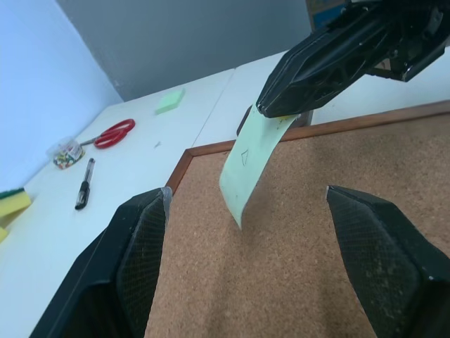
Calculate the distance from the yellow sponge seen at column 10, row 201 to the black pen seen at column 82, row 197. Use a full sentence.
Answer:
In the real scene, the yellow sponge seen at column 10, row 201 and the black pen seen at column 82, row 197 are separated by 15 cm, point to point.
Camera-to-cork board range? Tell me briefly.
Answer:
The cork board is at a depth of 18 cm.
